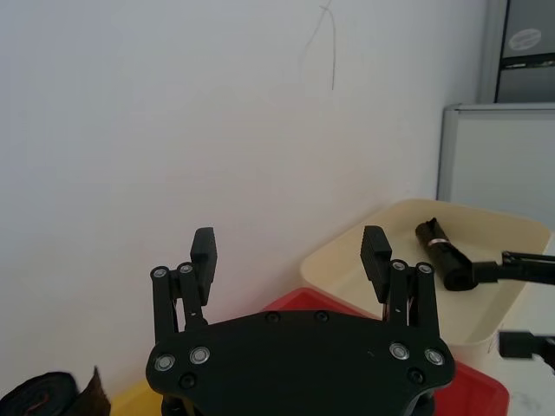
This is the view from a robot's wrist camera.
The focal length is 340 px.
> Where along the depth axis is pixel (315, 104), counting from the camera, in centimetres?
It's 52.8 centimetres away.
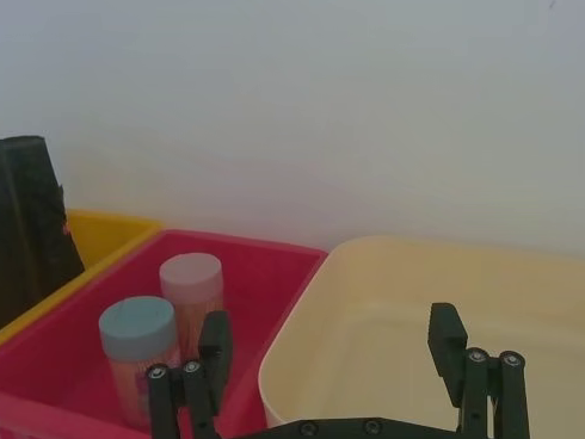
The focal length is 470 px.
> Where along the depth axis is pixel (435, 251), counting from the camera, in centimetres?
It's 43.8 centimetres away.
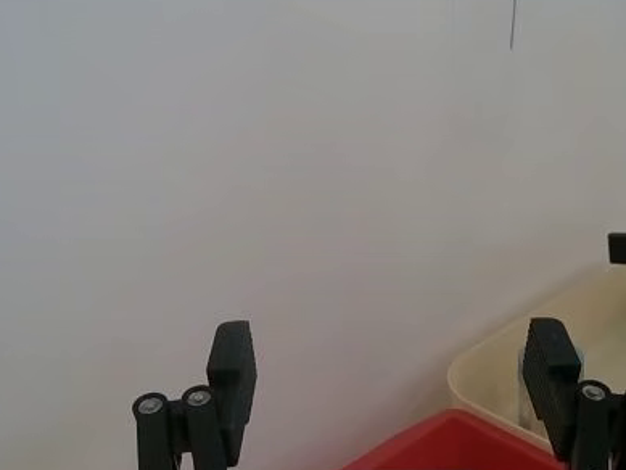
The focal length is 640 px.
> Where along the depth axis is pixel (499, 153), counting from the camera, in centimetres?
It's 57.6 centimetres away.
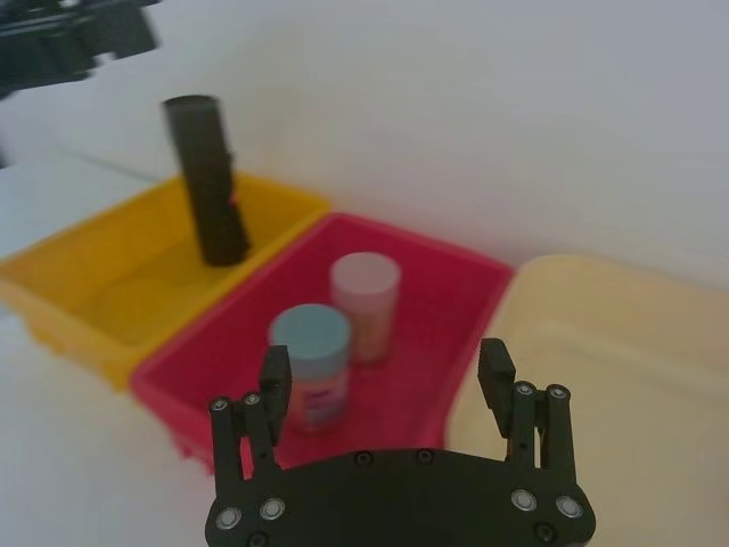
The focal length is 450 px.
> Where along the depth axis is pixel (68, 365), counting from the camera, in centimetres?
It's 36.1 centimetres away.
